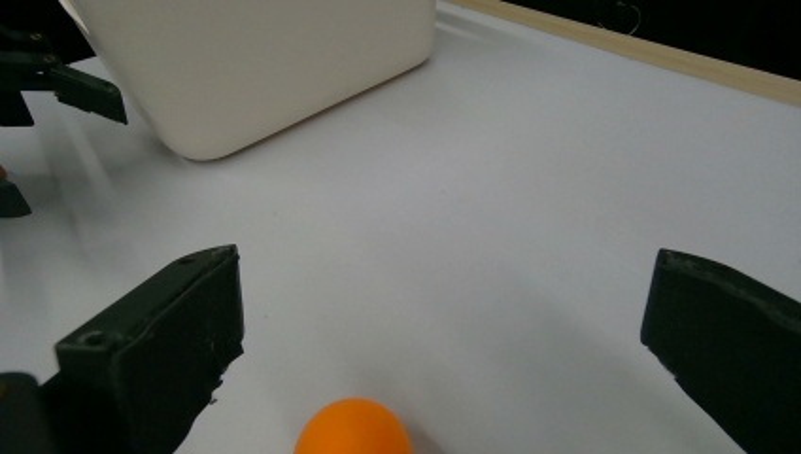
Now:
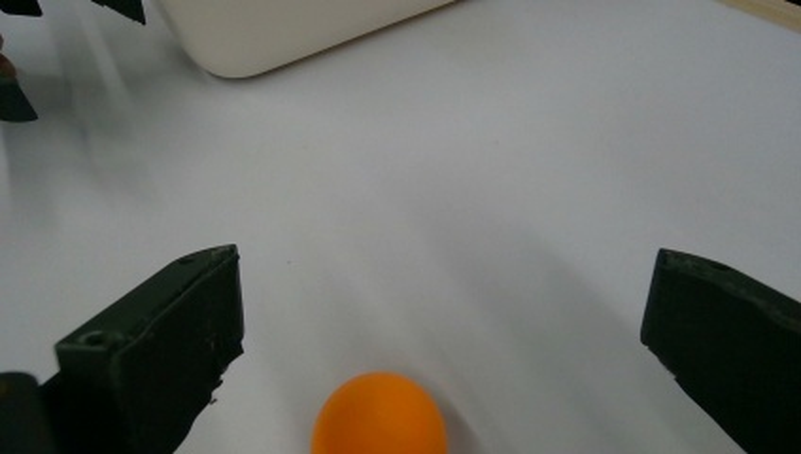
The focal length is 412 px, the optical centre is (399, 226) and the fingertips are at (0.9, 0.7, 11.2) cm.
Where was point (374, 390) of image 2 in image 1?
[349, 413]
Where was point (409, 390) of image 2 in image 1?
[378, 409]
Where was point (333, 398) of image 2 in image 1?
[313, 421]
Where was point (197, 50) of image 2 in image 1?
[172, 138]
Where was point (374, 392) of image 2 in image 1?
[349, 414]
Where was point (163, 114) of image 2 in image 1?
[144, 197]
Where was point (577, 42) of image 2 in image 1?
[509, 102]
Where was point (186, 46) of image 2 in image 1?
[162, 136]
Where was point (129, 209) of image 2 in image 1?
[115, 282]
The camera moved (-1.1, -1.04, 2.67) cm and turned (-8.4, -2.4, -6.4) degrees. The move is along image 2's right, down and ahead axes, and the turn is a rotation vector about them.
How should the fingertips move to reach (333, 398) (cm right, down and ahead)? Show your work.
In image 1: (313, 421)
Lens distortion: small
Corrected for the turn = (313, 421) rotated by (8.4, 2.4, 6.4) degrees = (318, 341)
Shift in y = 341 - 398 = -57 px
Pixels from centre = 341 - 226 = 115 px
Depth = (focal length · move down - pixels from centre · move ahead) / shift = (412 · (-1.04) - 115 · 2.67) / (-57) = (-428.48 - 307.05) / (-57) = -735.53 / (-57) = 12.9 cm
Right of the camera = (x - centre x) · depth / focal length = (333 - 399) · 12.9 / 412 = -2.1 cm
Down from the camera = (y - centre y) · depth / focal length = (398 - 226) · 12.9 / 412 = 5.4 cm
Offset = (right, down, depth) - fingertips = (-2.1, 5.4, 12.9) - (0.9, 0.7, 11.2) = (-3.0, 4.7, 1.7) cm
Would closing now pinch that exact spot? no
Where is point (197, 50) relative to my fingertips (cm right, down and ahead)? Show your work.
In image 1: (172, 138)
Lens distortion: small
Corrected for the turn = (172, 138) rotated by (8.4, 2.4, 6.4) degrees = (199, 50)
Shift in x = 199 - 197 = 2 px, too small to triangulate
Depth ≈ 24.0 cm
Right of the camera ≈ -11.9 cm
Down from the camera ≈ -10.4 cm
Offset = (right, down, depth) - fingertips = (-11.9, -10.4, 24.0) - (0.9, 0.7, 11.2) = (-12.8, -11.1, 12.8) cm
Would closing now pinch that exact spot? no
